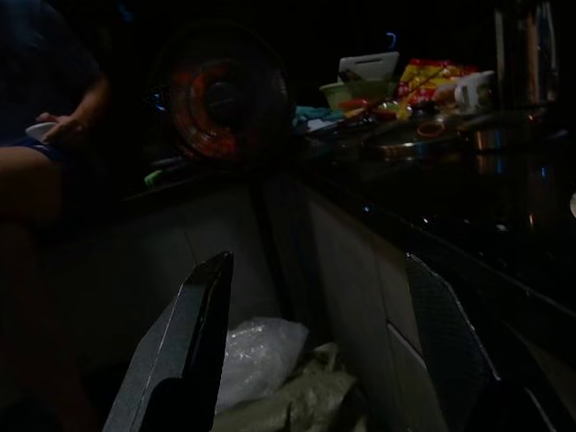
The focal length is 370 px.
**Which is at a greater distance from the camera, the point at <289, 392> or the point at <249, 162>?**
point at <249, 162>

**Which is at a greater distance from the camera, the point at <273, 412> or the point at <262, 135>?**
point at <262, 135>

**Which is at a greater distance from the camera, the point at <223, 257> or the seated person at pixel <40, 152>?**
seated person at pixel <40, 152>

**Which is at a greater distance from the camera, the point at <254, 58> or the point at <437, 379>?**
point at <254, 58>

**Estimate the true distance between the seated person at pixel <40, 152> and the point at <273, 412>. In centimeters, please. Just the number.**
72.6

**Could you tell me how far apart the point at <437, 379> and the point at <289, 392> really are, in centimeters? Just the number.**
77.6

